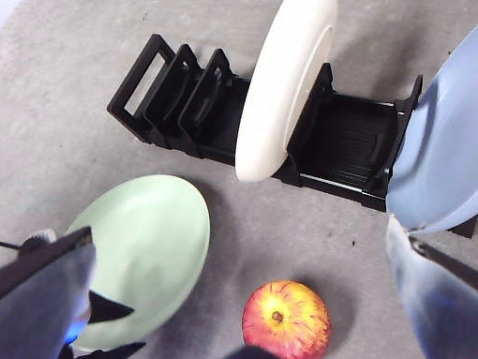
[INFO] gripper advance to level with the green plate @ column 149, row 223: 32.4cm
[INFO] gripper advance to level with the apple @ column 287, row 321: 15.2cm
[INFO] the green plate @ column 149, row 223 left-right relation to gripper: Left
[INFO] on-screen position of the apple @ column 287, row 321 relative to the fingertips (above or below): Below
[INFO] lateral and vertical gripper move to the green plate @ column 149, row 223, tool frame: 11.3cm left, then 18.3cm down
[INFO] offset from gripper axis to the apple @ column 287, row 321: 3.4cm right, then 17.3cm down
